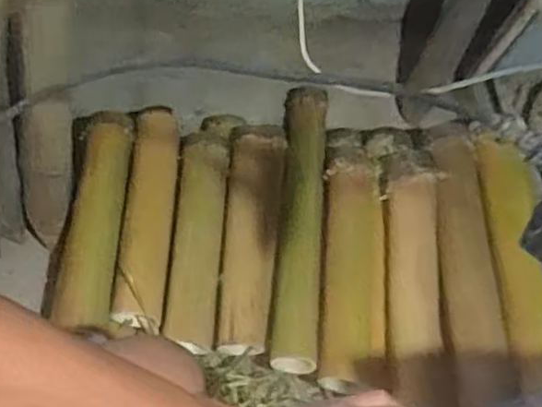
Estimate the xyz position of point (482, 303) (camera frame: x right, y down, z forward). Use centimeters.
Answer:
(27.8, 13.4, 94.8)

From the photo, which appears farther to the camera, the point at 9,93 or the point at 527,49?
the point at 527,49

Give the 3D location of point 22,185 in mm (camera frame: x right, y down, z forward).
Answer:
(-351, -26, 902)

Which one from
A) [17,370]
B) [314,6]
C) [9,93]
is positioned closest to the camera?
[17,370]

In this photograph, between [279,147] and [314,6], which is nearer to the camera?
[279,147]

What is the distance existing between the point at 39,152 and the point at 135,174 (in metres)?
0.17

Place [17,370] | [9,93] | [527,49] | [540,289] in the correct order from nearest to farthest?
[17,370] < [9,93] < [540,289] < [527,49]

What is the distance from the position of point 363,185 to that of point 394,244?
97mm

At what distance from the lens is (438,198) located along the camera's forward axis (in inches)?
39.23

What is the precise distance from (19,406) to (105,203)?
1.981ft

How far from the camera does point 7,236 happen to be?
0.96 meters

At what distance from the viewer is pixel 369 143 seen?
1088 millimetres

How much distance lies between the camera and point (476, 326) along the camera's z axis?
3.079 ft

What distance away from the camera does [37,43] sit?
0.76 m

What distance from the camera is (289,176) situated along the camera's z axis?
3.409 ft

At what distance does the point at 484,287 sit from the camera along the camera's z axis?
3.125 ft

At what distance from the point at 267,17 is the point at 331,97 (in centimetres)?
19.7

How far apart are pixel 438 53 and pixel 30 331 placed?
3.146 ft

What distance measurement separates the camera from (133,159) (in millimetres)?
997

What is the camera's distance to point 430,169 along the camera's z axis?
3.310ft

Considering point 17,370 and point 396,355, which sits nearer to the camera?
point 17,370

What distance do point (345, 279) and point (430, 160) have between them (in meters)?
0.21

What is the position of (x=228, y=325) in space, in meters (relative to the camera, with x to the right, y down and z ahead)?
(-0.059, 0.163, 0.894)
